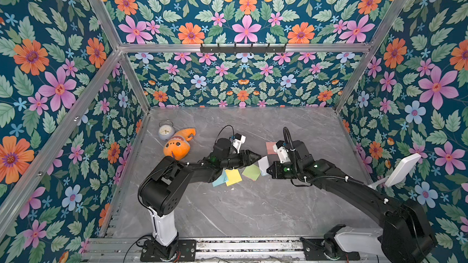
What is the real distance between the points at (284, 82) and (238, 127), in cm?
36.0
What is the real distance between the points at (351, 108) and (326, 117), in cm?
14.1
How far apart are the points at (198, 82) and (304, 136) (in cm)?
66.1
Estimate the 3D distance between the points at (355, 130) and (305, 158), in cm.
64.9
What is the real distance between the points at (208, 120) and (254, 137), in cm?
28.9
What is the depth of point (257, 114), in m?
1.204
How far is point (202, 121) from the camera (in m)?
1.167
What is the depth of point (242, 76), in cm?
110.0
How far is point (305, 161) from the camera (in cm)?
65.2
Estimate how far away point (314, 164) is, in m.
0.613
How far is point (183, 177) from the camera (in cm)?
51.2
